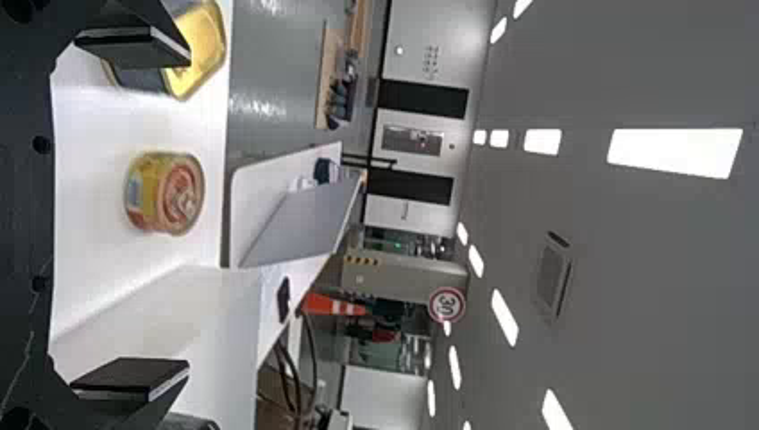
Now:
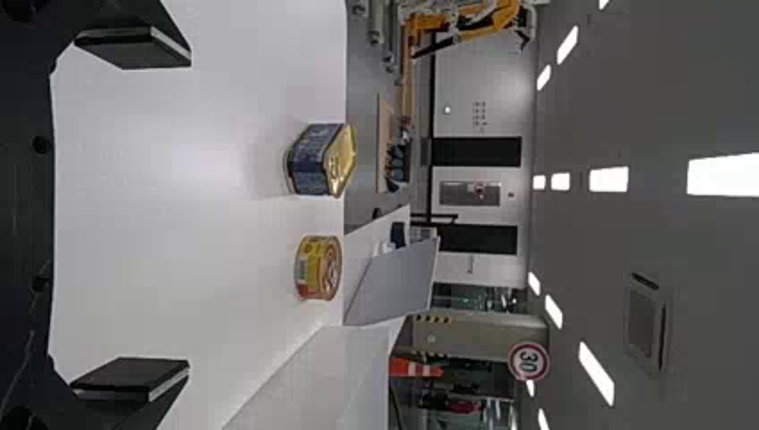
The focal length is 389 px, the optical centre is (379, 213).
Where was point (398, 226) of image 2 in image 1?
[323, 163]
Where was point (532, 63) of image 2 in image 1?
[489, 12]
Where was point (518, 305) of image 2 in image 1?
[445, 253]
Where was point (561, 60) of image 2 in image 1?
[517, 14]
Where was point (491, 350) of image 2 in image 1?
[414, 293]
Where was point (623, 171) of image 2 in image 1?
[557, 134]
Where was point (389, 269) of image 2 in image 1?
[303, 207]
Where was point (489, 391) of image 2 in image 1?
[410, 329]
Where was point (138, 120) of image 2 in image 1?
out of view
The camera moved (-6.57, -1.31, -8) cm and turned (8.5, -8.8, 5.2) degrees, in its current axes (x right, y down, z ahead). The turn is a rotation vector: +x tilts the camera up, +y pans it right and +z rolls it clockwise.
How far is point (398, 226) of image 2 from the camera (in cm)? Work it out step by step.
Match in image 1: (323, 163)
Lens distortion: small
Corrected for the turn = (323, 163) rotated by (-8.5, 8.8, -5.2) degrees = (382, 224)
Shift in x = 382 - 398 = -16 px
Pixels from centre = 382 - 379 = 3 px
Depth = (focal length * move right - pixels from centre * move ahead) / shift = (389 * (-6.57) - 3 * (-8)) / (-16) = (-2555.73 - (-24)) / (-16) = -2531.73 / (-16) = 158.2 cm
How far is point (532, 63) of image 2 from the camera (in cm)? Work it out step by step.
Match in image 1: (489, 12)
Lens distortion: small
Corrected for the turn = (489, 12) rotated by (-8.5, 8.8, -5.2) degrees = (531, 61)
Shift in y = 61 - 63 = -2 px, too small to triangulate
Depth ≈ 1074.7 cm
